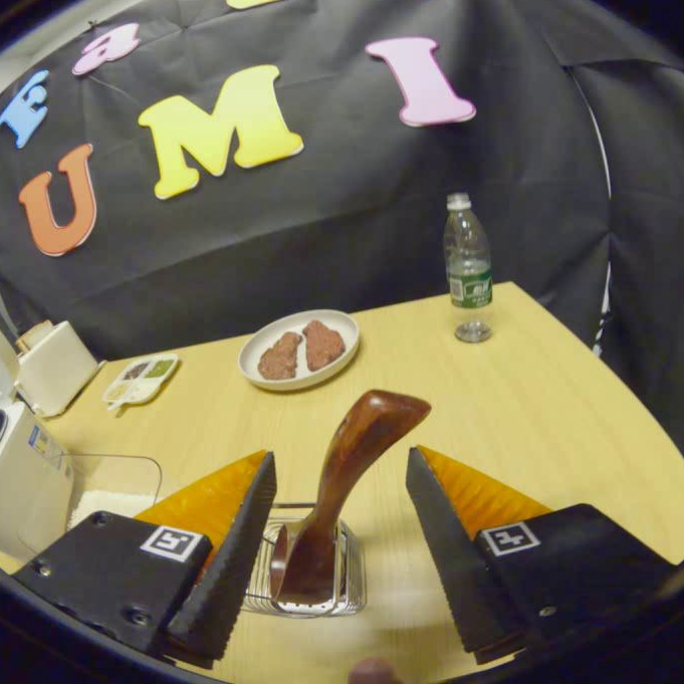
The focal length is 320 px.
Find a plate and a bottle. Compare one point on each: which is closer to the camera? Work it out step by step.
Plate: pixel (334, 318), depth ≈ 54.7 cm
Bottle: pixel (468, 258), depth ≈ 36.7 cm
Comparison: 36.7 < 54.7
Closer: bottle
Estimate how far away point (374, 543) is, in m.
0.207
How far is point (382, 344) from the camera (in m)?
0.483
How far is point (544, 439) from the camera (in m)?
0.248
